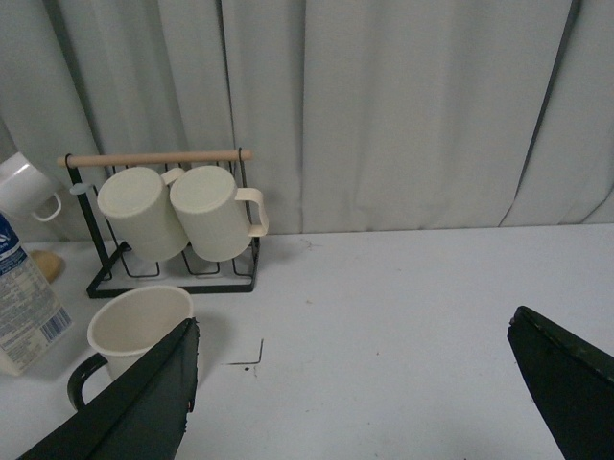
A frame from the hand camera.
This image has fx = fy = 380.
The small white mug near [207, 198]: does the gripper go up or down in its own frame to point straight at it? Down
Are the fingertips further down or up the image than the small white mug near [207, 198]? Down
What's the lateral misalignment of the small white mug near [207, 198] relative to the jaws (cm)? Left 12.0 centimeters
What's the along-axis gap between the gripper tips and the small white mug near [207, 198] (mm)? 311 millimeters
